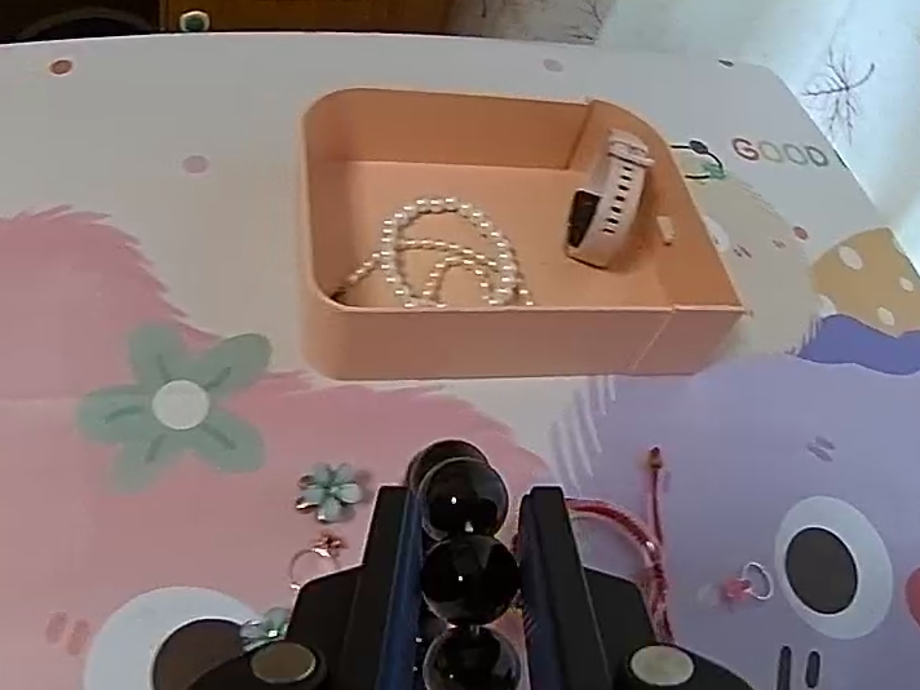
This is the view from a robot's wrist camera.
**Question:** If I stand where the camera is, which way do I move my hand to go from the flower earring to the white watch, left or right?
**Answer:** right

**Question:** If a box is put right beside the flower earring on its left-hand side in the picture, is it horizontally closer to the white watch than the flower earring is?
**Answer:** no

